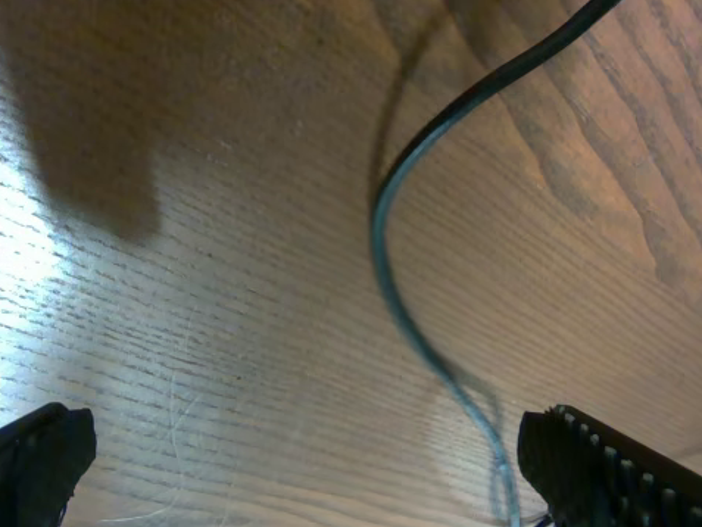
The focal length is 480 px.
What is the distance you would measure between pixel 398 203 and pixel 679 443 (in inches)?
11.39

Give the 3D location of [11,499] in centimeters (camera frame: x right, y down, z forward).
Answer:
(-5.6, 3.9, 7.3)

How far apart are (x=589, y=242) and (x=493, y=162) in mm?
64

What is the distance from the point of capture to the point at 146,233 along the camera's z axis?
0.426ft

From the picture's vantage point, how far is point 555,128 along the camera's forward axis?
0.16m

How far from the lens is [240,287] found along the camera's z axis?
0.489ft

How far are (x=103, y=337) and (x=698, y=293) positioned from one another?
264 millimetres

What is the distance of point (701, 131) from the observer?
0.19 m

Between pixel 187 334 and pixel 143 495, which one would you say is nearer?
pixel 187 334

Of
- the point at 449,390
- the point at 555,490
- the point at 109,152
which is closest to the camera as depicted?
the point at 555,490

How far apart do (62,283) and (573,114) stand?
16.8cm

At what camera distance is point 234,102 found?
4.82 inches

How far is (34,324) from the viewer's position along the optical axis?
0.13 metres

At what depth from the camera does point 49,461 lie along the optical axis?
0.08m

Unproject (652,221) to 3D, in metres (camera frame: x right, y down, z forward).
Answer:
(0.123, -0.017, 0.205)

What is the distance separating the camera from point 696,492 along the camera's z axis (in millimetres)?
66

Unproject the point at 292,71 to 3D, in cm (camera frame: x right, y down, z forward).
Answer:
(-1.6, -5.0, 12.4)

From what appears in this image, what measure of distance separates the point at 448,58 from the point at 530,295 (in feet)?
0.34

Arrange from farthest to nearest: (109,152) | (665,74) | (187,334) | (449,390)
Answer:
(449,390), (665,74), (187,334), (109,152)

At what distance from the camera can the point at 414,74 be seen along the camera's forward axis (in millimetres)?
137

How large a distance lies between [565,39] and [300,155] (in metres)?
0.09

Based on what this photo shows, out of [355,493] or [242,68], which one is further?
[355,493]
